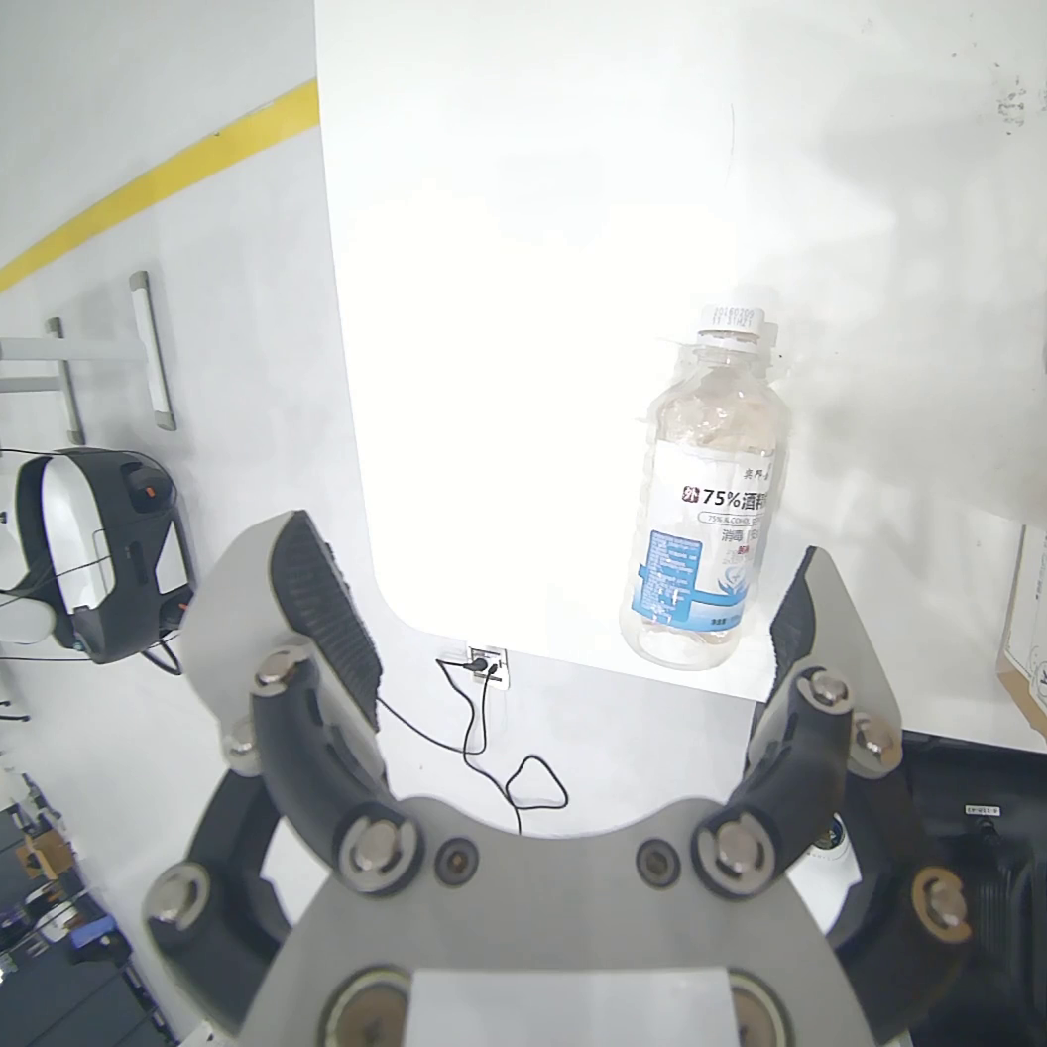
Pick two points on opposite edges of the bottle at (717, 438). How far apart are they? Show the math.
Physical span ≈ 17.7 cm
Edge pixels: (683, 670), (737, 308)
Apparent span = √((737 - 683)² + (670 - 308)²) = 366 px
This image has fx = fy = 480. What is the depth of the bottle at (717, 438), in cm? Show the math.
Distance from the camera = focal length · physical span / apparent span = 480 · 17.7 / 366 = 23.2 cm
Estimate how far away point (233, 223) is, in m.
1.18
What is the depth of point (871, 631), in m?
0.26
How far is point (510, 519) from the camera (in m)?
0.34
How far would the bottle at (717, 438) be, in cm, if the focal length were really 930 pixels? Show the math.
Distance from the camera = focal length · physical span / apparent span = 930 · 17.7 / 366 = 45.0 cm
